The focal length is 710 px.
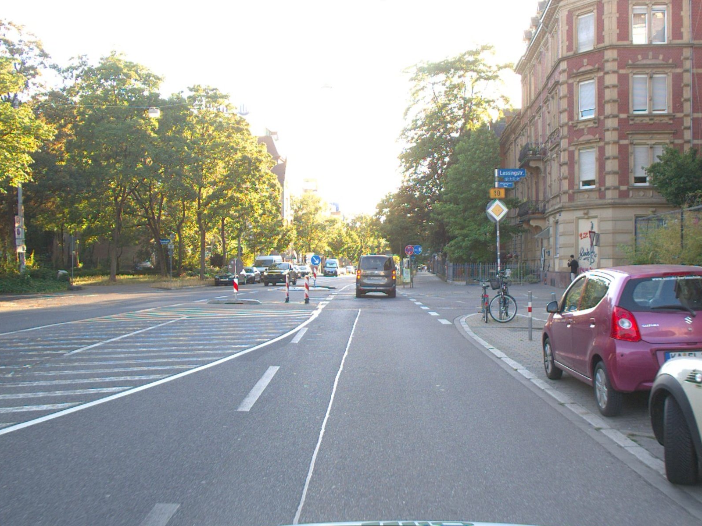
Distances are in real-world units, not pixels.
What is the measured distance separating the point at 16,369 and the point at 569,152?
33879 mm

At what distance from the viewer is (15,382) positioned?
8776mm

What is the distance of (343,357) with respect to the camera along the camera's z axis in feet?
37.5

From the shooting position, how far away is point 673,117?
36.1m

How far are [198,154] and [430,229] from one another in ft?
67.0

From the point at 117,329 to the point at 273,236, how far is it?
57.8m

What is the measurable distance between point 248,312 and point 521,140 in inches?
1508

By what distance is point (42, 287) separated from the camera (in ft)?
132

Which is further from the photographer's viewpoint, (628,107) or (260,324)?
(628,107)

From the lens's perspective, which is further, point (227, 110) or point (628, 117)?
point (227, 110)

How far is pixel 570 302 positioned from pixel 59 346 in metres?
8.59

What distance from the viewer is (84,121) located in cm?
4952

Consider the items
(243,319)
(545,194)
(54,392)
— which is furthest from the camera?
(545,194)

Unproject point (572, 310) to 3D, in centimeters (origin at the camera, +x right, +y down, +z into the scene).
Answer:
(274, 57, 865)

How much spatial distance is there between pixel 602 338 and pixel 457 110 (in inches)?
2047

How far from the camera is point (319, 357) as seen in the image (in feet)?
37.3

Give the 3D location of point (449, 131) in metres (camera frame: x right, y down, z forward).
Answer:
(7.73, -9.92, 55.55)

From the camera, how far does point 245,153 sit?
5056cm

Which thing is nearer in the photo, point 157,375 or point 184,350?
point 157,375

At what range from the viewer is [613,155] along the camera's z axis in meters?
36.4

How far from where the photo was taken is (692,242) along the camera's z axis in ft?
51.1

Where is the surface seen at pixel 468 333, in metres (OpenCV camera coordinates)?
(2.60, 1.48, 15.53)

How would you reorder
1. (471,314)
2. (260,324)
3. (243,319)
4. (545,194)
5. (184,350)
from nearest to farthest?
(184,350) < (260,324) < (243,319) < (471,314) < (545,194)
